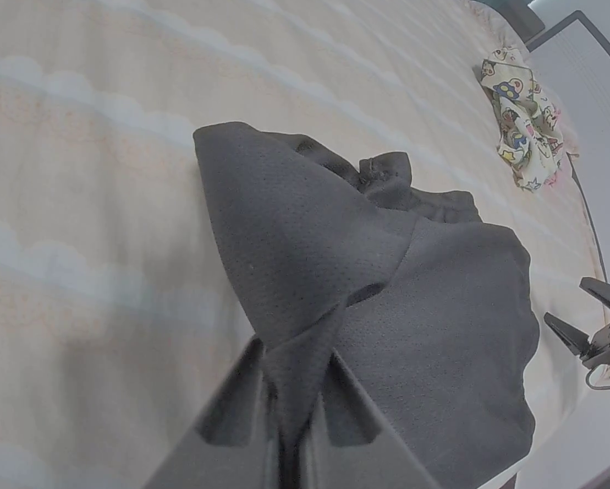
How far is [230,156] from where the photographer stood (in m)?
0.10

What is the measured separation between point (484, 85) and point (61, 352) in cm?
65.5

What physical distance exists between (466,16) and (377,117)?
3.185 feet

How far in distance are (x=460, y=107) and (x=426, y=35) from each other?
0.16 metres

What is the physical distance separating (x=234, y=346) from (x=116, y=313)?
0.05 metres

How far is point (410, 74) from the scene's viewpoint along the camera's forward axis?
27.8 centimetres

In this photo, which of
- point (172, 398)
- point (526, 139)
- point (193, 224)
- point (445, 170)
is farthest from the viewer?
point (526, 139)

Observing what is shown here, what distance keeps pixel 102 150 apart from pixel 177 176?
0.04m

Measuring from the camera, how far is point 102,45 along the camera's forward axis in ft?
0.34

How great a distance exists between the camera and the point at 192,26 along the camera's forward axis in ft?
0.45

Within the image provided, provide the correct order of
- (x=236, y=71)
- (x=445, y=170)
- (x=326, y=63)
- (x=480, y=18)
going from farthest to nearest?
(x=480, y=18) → (x=445, y=170) → (x=326, y=63) → (x=236, y=71)

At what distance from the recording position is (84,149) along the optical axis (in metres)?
0.10

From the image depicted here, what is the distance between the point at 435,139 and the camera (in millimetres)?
261

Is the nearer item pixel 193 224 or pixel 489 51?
pixel 193 224

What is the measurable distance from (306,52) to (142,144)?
150 mm

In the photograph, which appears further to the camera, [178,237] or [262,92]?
[262,92]

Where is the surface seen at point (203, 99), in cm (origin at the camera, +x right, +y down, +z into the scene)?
(-5.4, -7.5, 13.2)

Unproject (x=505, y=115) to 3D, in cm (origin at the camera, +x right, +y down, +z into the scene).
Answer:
(36.2, -21.1, 41.3)

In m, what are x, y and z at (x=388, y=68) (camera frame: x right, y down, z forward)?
(0.089, -0.177, 0.252)

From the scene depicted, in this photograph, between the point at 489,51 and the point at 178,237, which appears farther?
the point at 489,51

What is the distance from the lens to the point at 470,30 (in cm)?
63.0

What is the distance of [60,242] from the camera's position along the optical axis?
8.6 cm

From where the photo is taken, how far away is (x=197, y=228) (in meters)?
0.12
